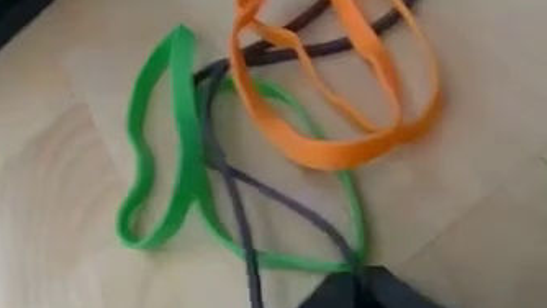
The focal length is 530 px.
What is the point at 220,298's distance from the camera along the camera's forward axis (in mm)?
116

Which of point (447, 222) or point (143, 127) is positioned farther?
point (143, 127)

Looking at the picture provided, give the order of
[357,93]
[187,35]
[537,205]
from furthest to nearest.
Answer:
[187,35] → [357,93] → [537,205]

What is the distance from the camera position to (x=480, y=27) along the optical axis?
0.384ft

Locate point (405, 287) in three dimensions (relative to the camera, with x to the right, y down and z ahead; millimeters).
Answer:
(23, 23, 90)

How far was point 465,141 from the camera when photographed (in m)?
0.11

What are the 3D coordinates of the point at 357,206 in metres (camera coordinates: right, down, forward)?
(0.018, 0.011, 0.111)

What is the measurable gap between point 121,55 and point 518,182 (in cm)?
12.5

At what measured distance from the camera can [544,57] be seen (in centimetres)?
10.7

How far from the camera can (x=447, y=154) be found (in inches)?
4.21

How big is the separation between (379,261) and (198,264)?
0.143ft

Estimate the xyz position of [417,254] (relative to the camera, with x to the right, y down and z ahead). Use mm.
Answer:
(28, 20, 100)

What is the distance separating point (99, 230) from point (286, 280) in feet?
0.19

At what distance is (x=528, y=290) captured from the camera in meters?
0.09

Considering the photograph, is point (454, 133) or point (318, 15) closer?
point (454, 133)

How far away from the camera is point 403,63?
4.78 inches

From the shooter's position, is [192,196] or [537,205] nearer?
[537,205]

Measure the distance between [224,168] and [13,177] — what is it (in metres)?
0.08

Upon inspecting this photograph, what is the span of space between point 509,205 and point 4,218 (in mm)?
143

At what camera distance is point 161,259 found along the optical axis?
12.9 centimetres

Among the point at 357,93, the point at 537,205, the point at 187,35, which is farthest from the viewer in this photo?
the point at 187,35

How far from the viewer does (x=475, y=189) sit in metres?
0.10

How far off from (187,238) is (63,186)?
5.1cm
